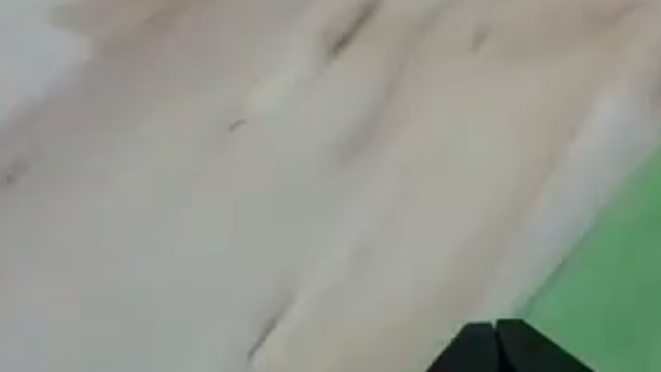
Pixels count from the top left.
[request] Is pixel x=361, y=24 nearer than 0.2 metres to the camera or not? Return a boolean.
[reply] false
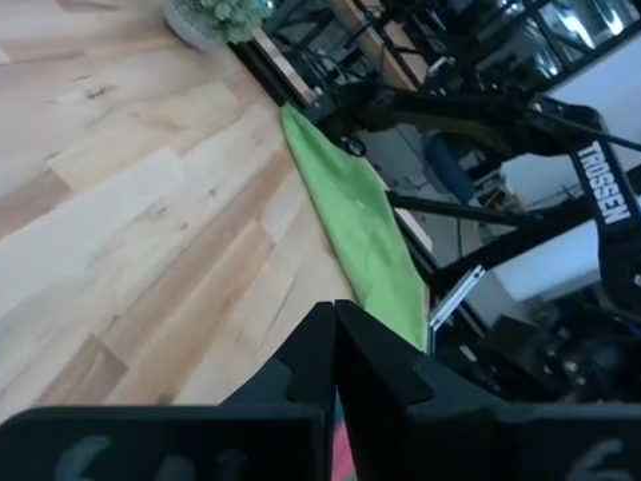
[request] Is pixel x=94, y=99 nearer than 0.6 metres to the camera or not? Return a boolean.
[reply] true
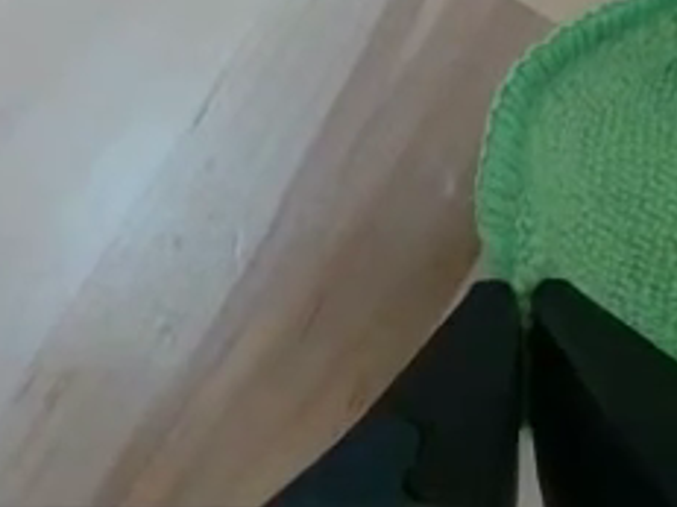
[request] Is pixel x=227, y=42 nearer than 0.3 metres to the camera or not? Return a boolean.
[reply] true
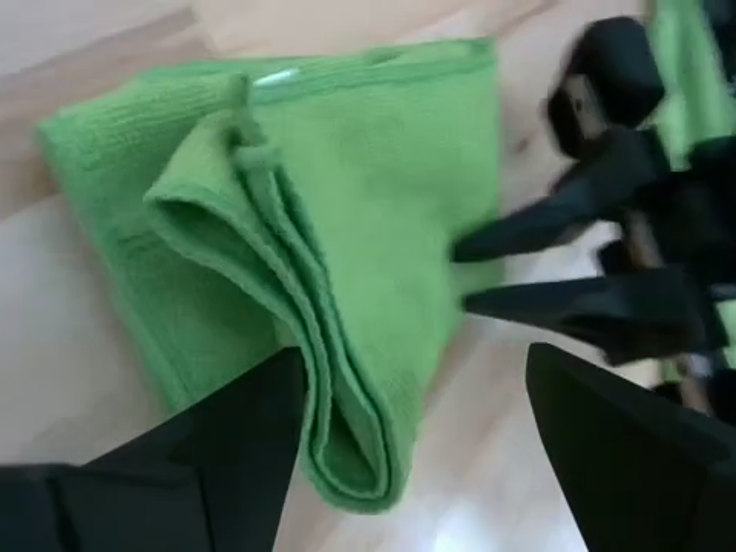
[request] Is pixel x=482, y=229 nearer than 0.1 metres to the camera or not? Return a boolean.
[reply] false
